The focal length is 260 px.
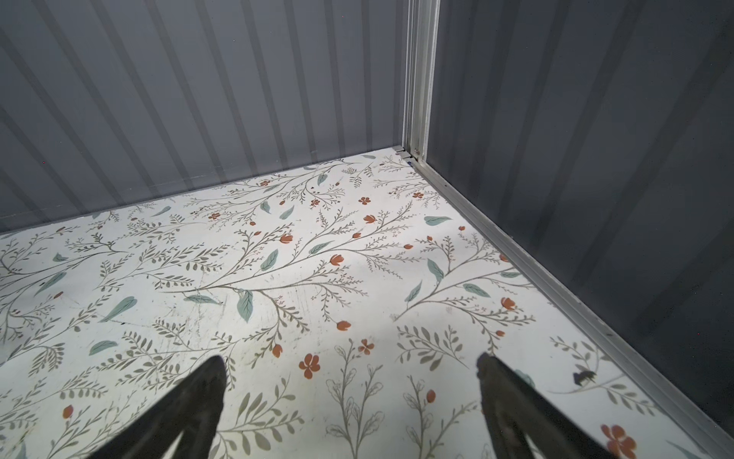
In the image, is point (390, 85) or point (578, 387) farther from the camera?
point (390, 85)

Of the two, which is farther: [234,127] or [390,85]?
[390,85]

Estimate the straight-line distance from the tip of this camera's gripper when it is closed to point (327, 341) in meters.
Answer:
0.129

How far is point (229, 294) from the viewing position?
0.260 m

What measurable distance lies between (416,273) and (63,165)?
0.529 metres

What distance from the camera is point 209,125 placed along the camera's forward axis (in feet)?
1.344

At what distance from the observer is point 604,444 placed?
154 millimetres

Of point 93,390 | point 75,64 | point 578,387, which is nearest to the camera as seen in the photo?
point 578,387

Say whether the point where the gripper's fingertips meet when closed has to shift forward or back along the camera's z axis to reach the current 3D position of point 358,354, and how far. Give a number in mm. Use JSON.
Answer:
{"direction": "forward", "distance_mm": 110}

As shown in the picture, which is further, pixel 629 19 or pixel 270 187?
pixel 270 187

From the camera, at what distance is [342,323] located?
0.227 metres

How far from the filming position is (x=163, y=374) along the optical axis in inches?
8.10

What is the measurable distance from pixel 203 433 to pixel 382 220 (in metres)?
0.273

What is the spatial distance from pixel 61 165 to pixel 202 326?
37.3 cm

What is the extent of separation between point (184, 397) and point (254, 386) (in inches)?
5.53

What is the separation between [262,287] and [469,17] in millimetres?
386

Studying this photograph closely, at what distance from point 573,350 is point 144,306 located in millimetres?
382

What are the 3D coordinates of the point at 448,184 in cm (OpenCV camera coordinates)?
(16.1, -6.7, 44.8)

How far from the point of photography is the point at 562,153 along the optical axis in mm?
248

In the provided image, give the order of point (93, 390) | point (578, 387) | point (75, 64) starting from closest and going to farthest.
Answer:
point (578, 387) < point (93, 390) < point (75, 64)

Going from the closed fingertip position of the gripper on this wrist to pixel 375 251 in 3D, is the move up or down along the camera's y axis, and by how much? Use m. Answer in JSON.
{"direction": "up", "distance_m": 0.024}

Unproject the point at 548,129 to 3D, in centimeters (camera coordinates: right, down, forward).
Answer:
(19.2, -9.0, 25.6)

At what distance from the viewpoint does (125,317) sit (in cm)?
24.8

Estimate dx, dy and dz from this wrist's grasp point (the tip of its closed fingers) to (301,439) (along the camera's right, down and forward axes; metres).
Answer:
(-0.036, 0.079, 0.072)

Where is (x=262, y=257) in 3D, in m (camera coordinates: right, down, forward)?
(-0.108, 0.033, 0.296)

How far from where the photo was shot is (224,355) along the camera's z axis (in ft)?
0.700

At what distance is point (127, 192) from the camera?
0.429 metres
